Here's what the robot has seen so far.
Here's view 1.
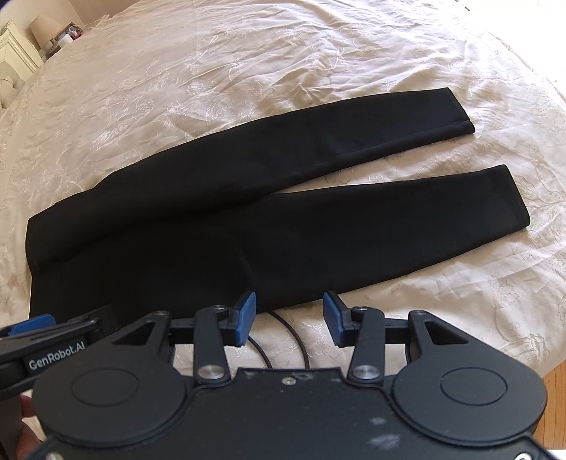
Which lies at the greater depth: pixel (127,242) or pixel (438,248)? pixel (127,242)
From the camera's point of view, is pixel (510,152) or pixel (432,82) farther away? pixel (432,82)
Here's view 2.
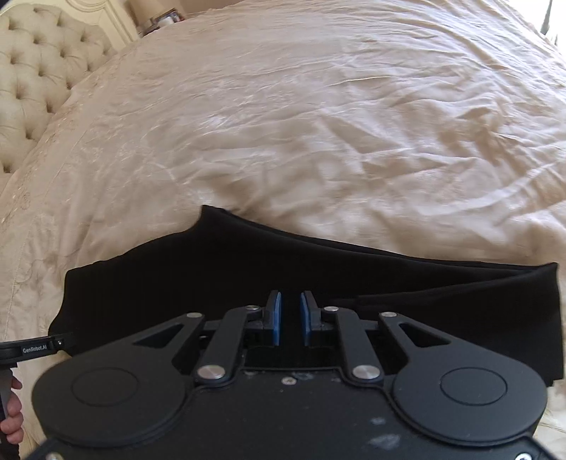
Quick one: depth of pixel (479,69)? 32.8 cm
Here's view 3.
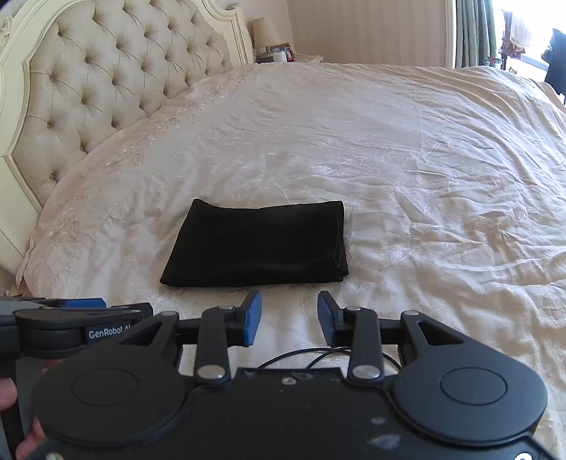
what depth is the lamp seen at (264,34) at 158.5 cm
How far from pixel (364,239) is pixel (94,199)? 67.9 cm
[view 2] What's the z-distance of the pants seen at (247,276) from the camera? 24.1 cm
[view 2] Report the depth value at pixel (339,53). 42.1 cm
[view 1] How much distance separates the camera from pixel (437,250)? 27.4 cm
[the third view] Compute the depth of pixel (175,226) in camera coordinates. 55.2 cm
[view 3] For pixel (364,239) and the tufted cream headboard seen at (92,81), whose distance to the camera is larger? the tufted cream headboard seen at (92,81)
